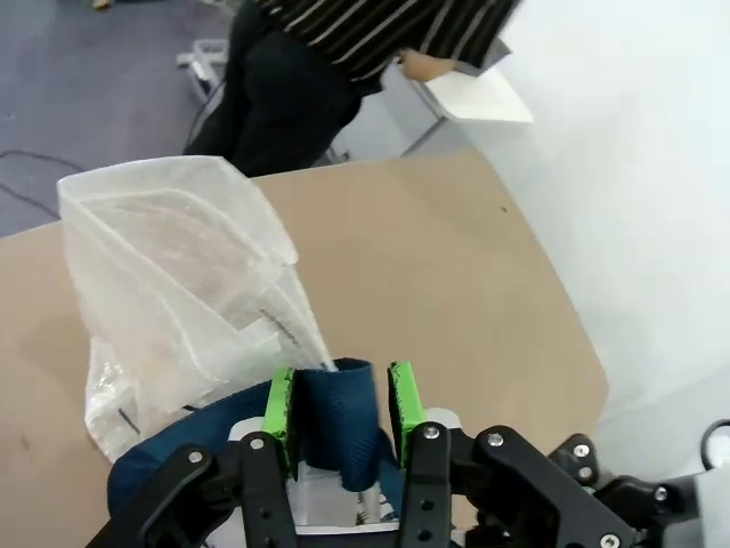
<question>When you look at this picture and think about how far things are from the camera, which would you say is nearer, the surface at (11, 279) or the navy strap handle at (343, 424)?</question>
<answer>navy strap handle at (343, 424)</answer>
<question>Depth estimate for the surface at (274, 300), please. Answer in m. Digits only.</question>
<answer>0.148</answer>
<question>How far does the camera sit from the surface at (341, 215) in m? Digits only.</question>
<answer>0.511</answer>
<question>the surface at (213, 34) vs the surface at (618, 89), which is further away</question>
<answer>surface at (213, 34)</answer>
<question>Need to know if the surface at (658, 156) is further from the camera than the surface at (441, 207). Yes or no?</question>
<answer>yes</answer>
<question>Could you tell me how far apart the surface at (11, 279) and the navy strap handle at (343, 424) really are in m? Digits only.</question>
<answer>0.316</answer>
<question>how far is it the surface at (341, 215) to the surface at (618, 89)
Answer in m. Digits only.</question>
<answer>1.154</answer>
